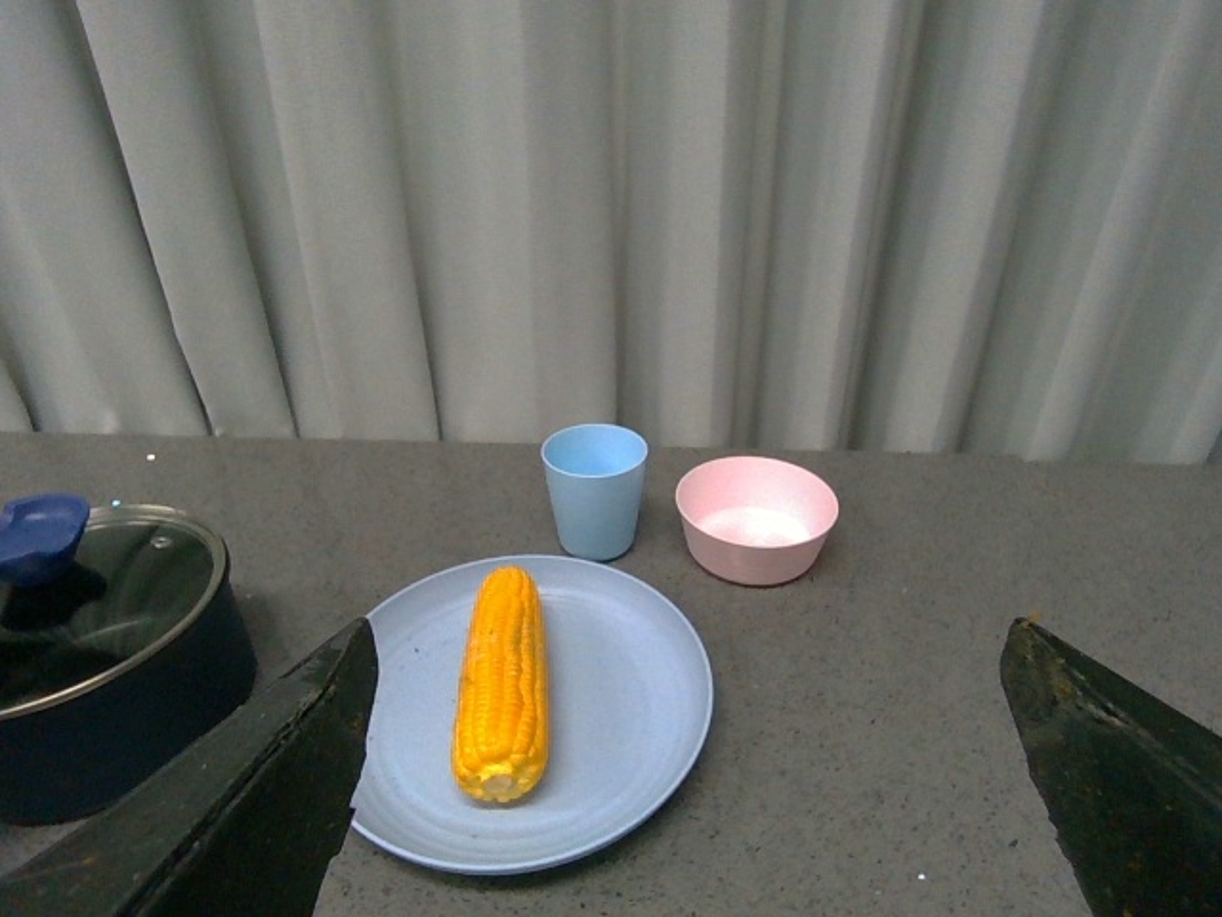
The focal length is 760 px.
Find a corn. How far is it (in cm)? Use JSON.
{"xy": [501, 677], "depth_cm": 40.6}
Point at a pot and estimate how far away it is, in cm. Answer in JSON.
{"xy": [115, 698], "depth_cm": 36.8}
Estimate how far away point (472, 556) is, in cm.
58.1
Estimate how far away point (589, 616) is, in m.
0.51
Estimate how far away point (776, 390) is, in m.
0.74
